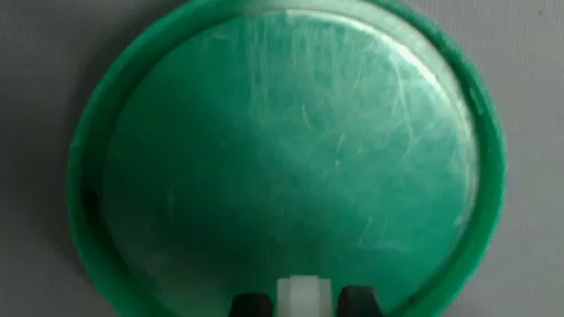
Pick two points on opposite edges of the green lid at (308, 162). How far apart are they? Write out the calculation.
True size ≈ 8.8 cm
Edges: (68, 191), (502, 140)
Size in the image = √((502 - 68)² + (191 - 140)²) = 437 px
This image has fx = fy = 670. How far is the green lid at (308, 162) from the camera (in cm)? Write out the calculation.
Distance from the camera = focal length · true size / size in the image = 670 · 8.8 / 437 = 13.5 cm
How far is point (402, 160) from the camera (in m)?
0.139
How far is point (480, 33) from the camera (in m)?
0.133
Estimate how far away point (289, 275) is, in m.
0.147
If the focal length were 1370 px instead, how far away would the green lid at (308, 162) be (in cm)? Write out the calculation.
Distance from the camera = focal length · true size / size in the image = 1370 · 8.8 / 437 = 27.6 cm
